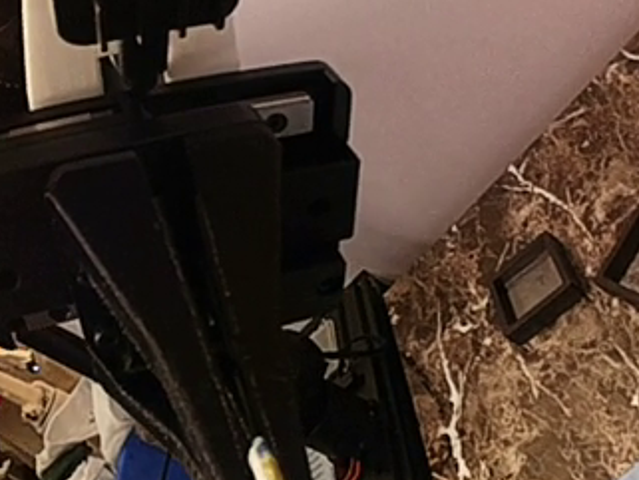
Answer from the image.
(1) The spot at [395, 234] is how far from the camera? Measure in mm. Just the number.
Solution: 737
(2) How far does the camera sit from the spot at [337, 88]? Measure in mm. Just the number.
Solution: 165
(3) How far away from the viewer does the spot at [628, 327] sit? Measure in mm. Just the number.
Solution: 439
